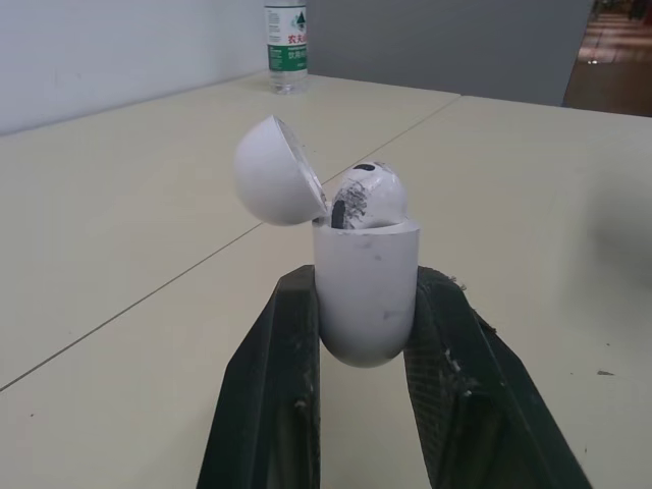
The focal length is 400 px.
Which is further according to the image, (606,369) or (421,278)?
(606,369)

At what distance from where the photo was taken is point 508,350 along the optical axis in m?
0.066

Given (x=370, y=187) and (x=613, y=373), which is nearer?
(x=370, y=187)

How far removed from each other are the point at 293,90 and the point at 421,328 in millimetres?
667

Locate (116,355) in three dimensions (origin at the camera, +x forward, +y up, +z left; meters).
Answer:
(0.201, -0.057, 0.107)

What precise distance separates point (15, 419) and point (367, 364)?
0.584 ft

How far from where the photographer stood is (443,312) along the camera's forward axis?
0.230 ft

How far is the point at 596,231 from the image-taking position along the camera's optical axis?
0.296 metres

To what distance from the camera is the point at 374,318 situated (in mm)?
75

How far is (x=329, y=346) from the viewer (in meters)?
0.080

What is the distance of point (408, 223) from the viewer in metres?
0.074

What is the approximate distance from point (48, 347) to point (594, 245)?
34.6 cm

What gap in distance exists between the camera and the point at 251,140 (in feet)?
0.243

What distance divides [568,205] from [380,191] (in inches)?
12.76

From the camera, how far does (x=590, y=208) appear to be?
0.328m

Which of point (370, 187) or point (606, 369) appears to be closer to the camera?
point (370, 187)

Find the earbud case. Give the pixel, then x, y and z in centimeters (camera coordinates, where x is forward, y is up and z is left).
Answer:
(365, 295), at (7.3, -1.0, -0.7)

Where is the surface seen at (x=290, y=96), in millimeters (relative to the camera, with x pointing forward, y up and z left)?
(661, 242, 60)
